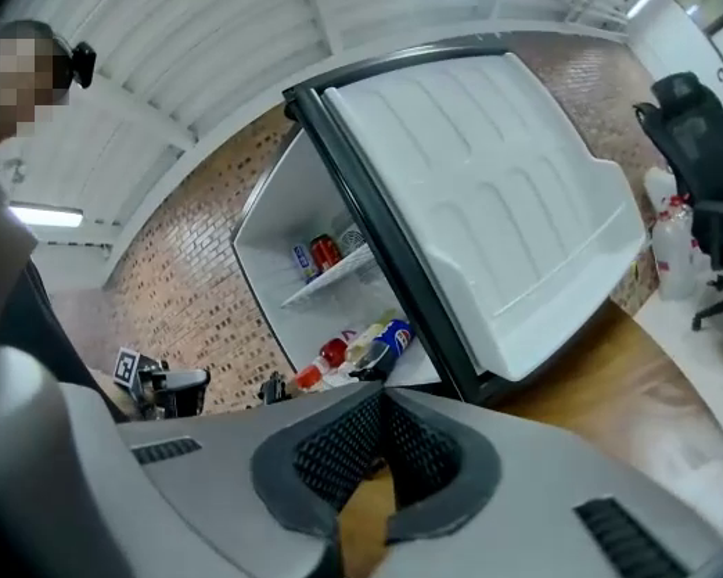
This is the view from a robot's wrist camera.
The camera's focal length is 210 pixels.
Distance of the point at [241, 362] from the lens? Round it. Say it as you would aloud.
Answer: five feet
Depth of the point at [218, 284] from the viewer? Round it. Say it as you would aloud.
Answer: five feet
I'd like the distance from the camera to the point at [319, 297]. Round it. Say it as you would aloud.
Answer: two feet
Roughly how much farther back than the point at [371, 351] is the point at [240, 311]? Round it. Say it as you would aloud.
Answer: four feet
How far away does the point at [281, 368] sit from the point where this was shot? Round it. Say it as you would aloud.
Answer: five feet
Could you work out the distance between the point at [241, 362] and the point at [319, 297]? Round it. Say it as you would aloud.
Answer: four feet
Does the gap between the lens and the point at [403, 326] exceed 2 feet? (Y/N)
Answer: N
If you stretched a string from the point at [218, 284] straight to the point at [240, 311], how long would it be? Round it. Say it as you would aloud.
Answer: one foot
